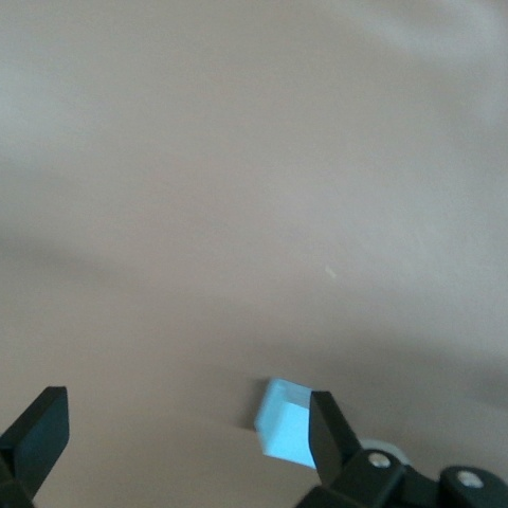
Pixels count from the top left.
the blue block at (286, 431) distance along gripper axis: 0.236 m.
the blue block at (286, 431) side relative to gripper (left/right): Right.
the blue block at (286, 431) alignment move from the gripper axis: Right 0.082 m and down 0.133 m.
